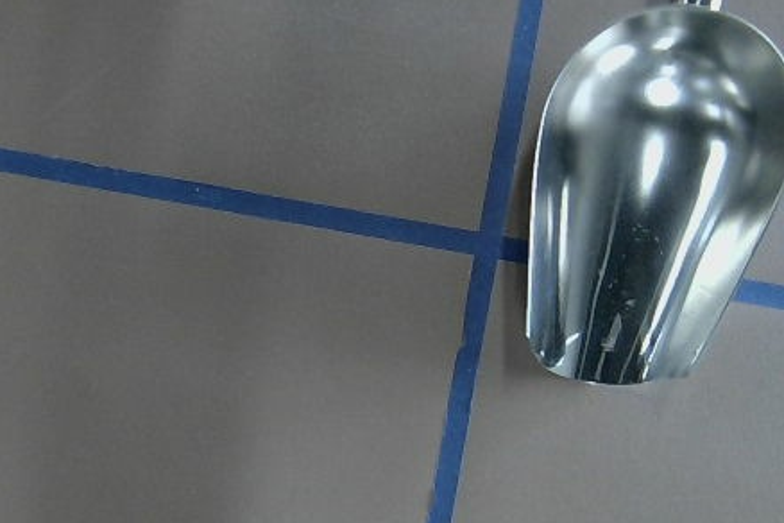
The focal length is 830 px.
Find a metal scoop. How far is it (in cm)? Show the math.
Location: (670, 122)
Edge pixels: (551, 89), (782, 177)
Size in pixels = √((782 - 551)² + (177 - 89)²) = 247 px
True size ≈ 9.2 cm
Depth = focal length · true size / size in pixels = 830 · 9.2 / 247 = 30.9 cm
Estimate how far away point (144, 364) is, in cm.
34.9
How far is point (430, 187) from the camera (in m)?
0.35
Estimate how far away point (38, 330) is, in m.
0.35
